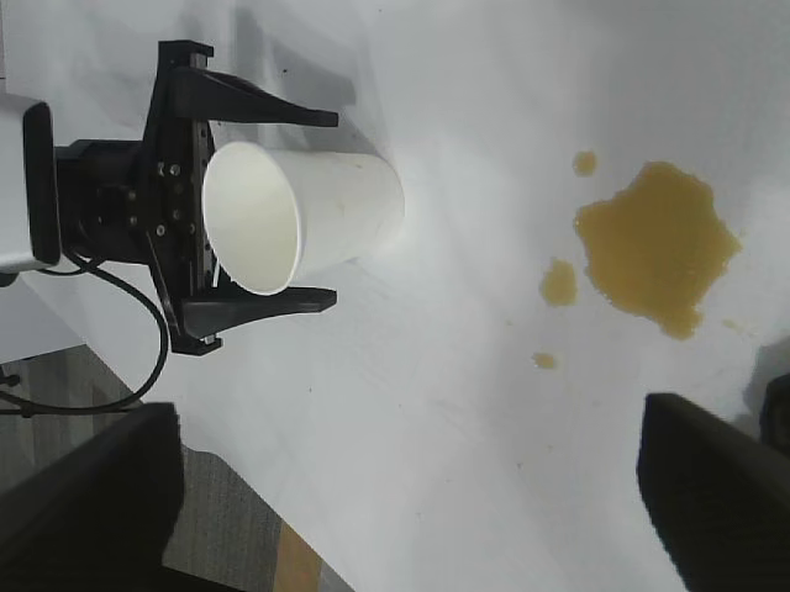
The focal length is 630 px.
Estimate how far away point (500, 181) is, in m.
0.278
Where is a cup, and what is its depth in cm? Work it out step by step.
Pixel: (269, 216)
Edges: (202, 212), (394, 233)
Size in pixels = √((394 − 202)² + (233 − 212)²) = 193 px
True size ≈ 9.3 cm
Depth = focal length × true size ÷ size in pixels = 630 × 9.3 ÷ 193 = 30.4 cm
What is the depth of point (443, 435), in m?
0.325
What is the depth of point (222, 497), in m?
1.749
